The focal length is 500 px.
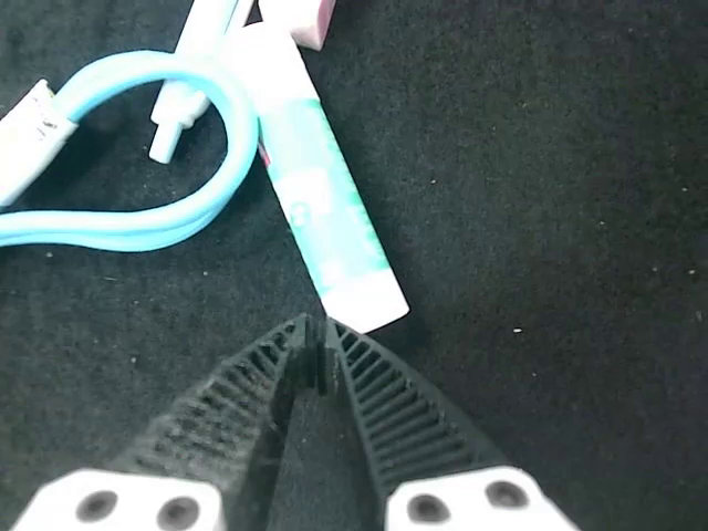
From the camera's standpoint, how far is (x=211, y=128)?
0.491ft

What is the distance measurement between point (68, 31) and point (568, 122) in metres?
0.152

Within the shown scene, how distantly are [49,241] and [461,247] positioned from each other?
0.119 metres

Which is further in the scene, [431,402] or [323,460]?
[323,460]

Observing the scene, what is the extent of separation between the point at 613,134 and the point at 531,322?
0.061 metres

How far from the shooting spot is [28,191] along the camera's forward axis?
0.491 feet

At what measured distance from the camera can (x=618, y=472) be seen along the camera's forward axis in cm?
14.6

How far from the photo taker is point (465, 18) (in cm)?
15.1

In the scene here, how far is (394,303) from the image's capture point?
135 mm

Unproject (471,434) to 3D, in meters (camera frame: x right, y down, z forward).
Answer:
(0.020, 0.031, 0.092)

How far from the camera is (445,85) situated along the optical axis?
0.497 feet

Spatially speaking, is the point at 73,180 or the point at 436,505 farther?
the point at 73,180

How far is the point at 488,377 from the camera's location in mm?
147

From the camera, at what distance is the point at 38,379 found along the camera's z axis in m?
0.147

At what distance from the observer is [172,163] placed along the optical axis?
0.490 feet

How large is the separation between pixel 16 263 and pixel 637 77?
195 mm

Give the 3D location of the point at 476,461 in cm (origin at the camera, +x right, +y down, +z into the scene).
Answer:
(1.9, 3.4, 8.7)

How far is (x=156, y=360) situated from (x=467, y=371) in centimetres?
9.1

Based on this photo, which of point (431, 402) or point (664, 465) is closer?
point (431, 402)

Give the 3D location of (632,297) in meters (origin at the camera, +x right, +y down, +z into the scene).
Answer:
(0.078, 0.009, 0.147)

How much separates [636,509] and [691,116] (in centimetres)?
11.7
